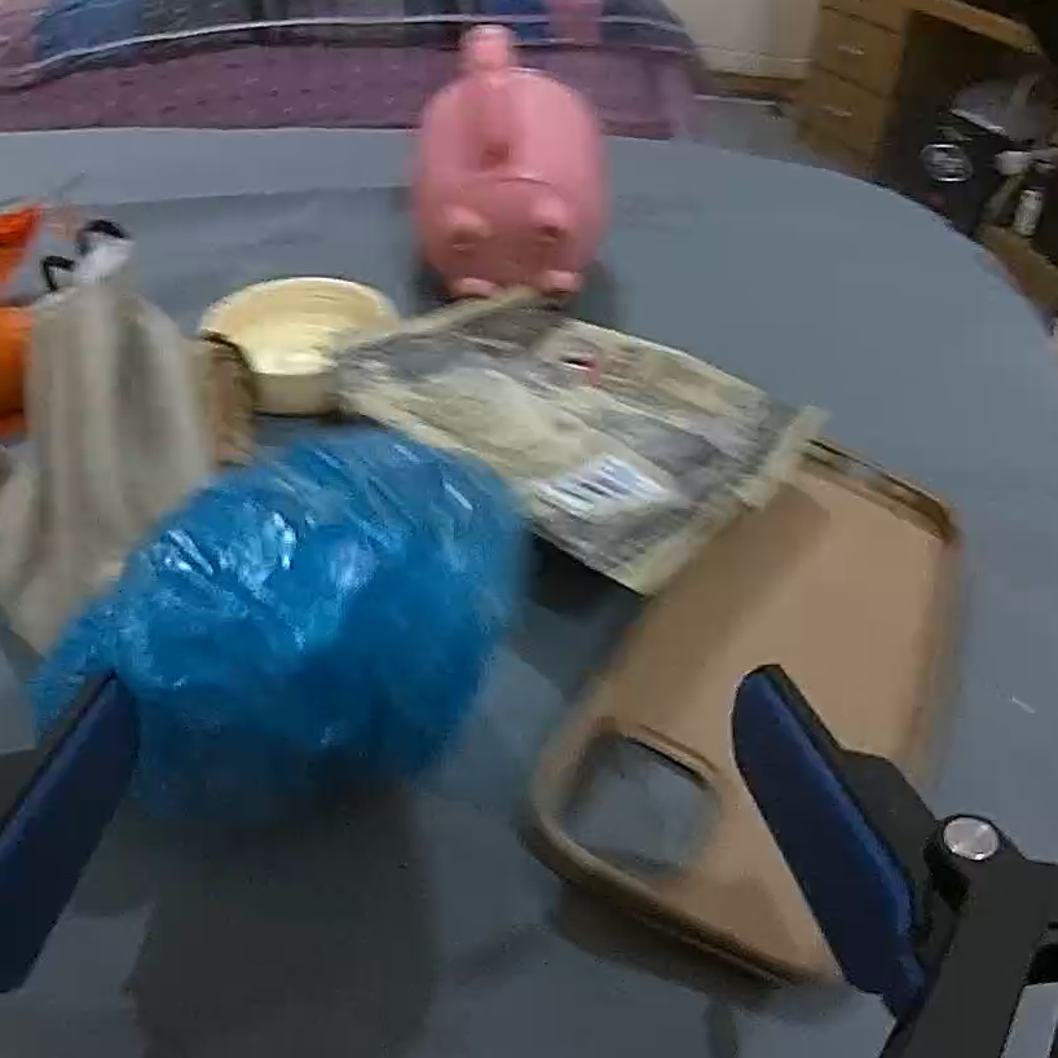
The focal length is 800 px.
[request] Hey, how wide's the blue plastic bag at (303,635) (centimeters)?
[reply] 5.9 cm
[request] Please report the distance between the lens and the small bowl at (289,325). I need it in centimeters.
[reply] 25.8 cm
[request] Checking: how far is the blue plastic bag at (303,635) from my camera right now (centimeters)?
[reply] 11.2 cm
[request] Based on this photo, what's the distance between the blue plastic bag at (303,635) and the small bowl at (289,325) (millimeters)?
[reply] 163 mm
